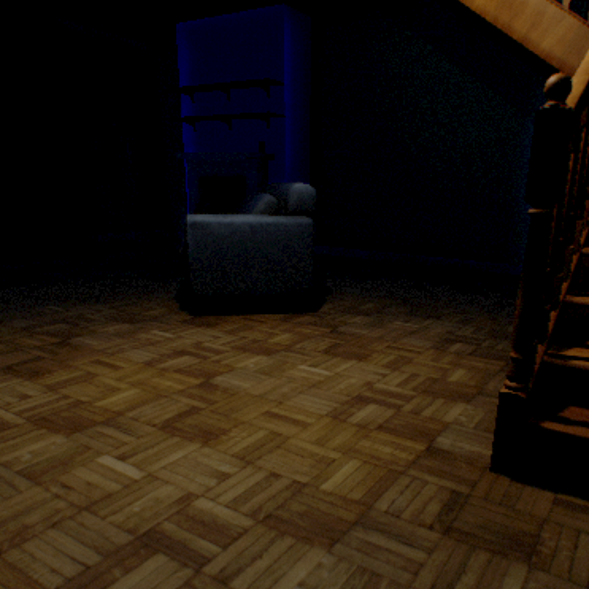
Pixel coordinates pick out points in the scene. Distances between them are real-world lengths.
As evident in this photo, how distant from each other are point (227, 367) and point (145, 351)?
0.61m

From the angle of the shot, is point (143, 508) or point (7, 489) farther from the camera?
point (7, 489)

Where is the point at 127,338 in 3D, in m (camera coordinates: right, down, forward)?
(-1.07, 0.31, 3.46)

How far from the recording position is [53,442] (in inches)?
81.0

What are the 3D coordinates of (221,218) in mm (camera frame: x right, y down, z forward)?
(-513, -535, 3904)

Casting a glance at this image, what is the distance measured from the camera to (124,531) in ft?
4.90

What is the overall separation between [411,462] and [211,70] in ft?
24.3

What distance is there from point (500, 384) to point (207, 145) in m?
6.72

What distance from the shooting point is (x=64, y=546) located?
4.71 feet

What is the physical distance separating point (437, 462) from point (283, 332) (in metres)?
1.92

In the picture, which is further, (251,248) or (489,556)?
(251,248)

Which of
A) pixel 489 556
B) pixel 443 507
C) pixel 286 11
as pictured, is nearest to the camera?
pixel 489 556

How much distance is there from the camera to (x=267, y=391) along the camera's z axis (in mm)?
2543

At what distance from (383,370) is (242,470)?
1.25 meters

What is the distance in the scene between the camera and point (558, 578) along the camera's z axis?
48.0 inches

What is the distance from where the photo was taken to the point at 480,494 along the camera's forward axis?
5.29ft

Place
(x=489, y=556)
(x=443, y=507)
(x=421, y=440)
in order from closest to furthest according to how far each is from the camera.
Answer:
(x=489, y=556)
(x=443, y=507)
(x=421, y=440)

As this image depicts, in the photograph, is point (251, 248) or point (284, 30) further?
point (284, 30)

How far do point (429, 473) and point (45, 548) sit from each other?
4.03 feet

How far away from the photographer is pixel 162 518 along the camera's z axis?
5.08 feet

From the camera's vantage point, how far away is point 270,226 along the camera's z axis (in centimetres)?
394

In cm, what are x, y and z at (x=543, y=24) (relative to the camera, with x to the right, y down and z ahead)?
(188, -200, 387)

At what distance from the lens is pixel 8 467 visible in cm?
187
